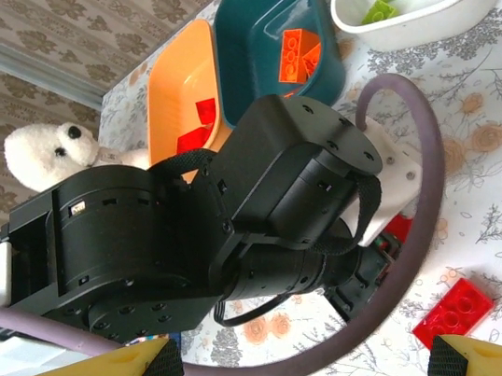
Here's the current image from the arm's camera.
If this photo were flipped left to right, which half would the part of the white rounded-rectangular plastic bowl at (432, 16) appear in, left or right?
left
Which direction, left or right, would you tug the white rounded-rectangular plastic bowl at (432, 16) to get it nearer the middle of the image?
left
